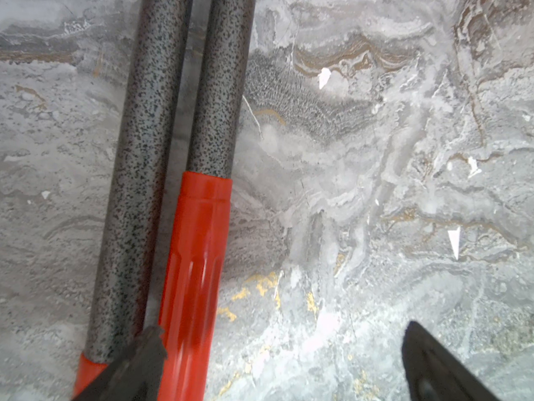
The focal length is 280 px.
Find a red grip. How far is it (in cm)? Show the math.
Pixel: (187, 315)
Opposite edges: (163, 295), (216, 303)
Span in the image = sqrt((216 - 163)**2 + (303 - 295)**2) = 54 px
Physical span ~ 2.4 cm
Distance = focal length * physical span / span in the image = 280 * 2.4 / 54 = 12.4 cm
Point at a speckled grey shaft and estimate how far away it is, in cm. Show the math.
Pixel: (212, 144)
Opposite edges: (205, 42), (248, 48)
Span in the image = sqrt((248 - 205)**2 + (48 - 42)**2) = 43 px
Physical span ~ 2.0 cm
Distance = focal length * physical span / span in the image = 280 * 2.0 / 43 = 13.0 cm
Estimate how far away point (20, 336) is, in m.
0.131
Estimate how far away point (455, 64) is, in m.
0.192
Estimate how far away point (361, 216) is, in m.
0.171
